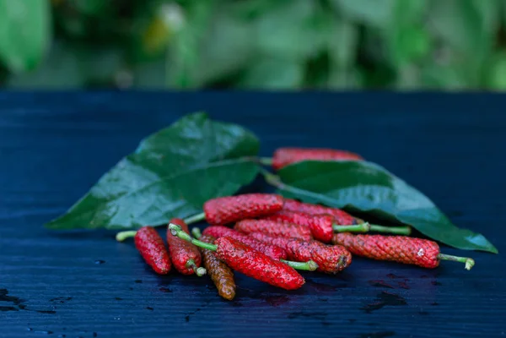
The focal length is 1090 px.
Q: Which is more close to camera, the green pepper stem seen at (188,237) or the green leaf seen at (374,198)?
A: The green pepper stem
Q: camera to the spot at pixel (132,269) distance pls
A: 36.9 centimetres
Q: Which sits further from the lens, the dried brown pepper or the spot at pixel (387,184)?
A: The spot at pixel (387,184)
